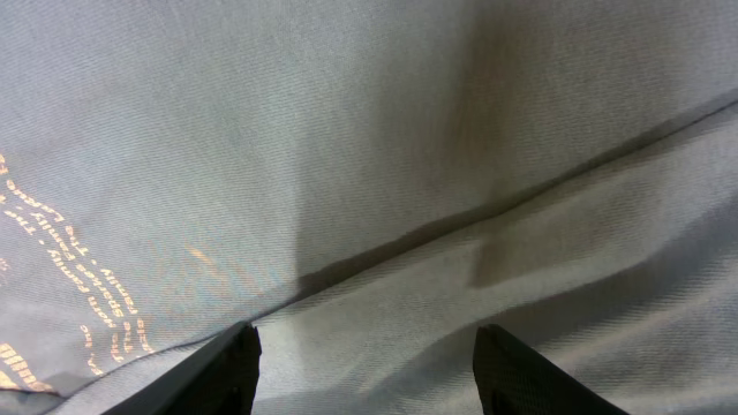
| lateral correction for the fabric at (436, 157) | right |
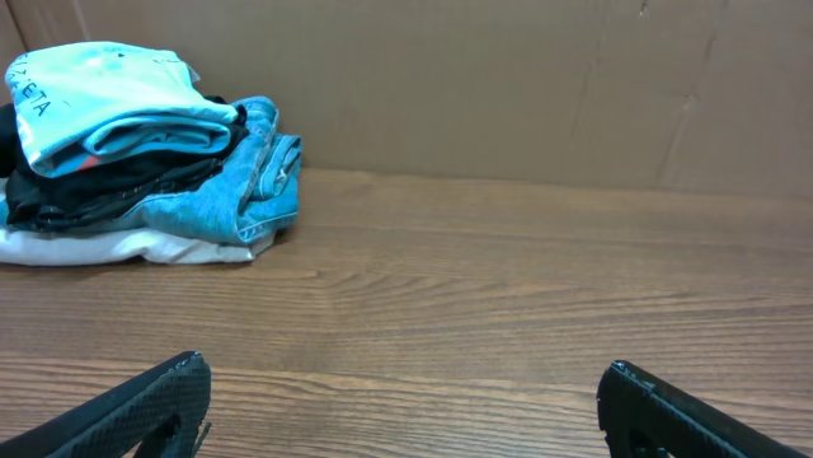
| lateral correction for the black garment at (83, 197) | left |
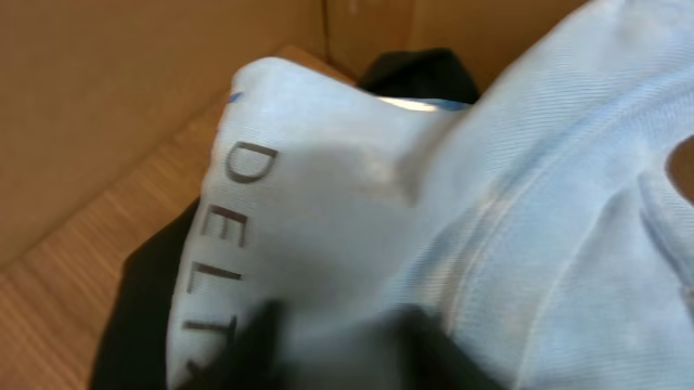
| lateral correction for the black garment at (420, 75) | right |
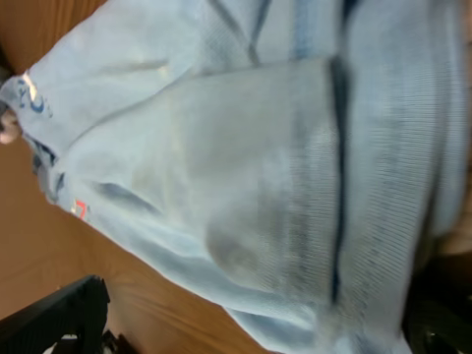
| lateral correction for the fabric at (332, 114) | right |
